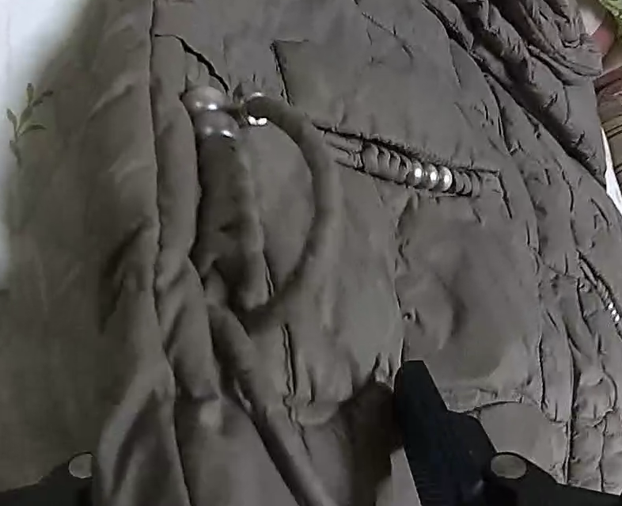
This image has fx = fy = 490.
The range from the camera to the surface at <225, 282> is 4 inches.
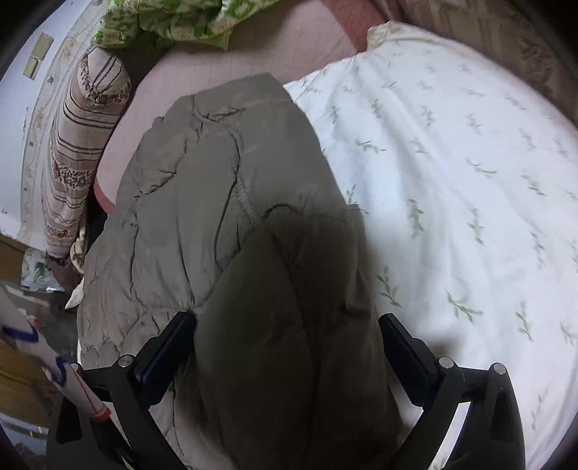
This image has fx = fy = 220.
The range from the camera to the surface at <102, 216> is 21 inches.
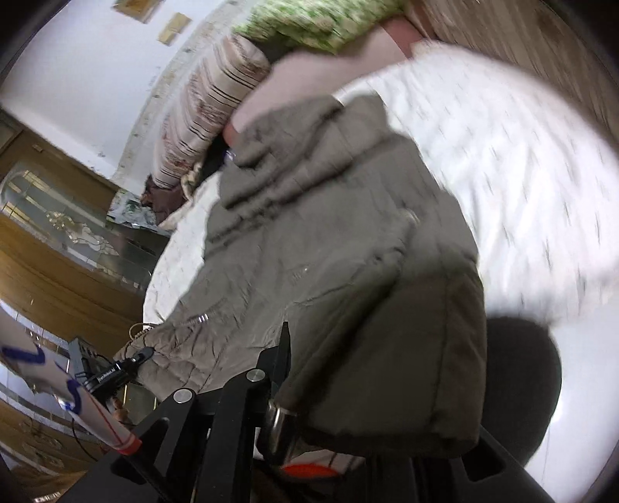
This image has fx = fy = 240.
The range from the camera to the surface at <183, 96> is 28 inches.
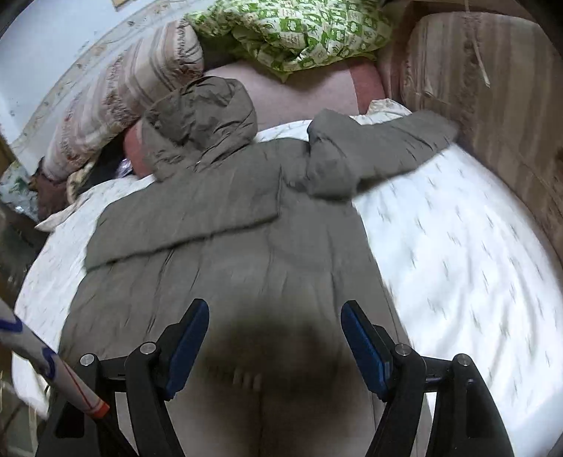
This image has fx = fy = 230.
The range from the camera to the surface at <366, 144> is 12 inches.
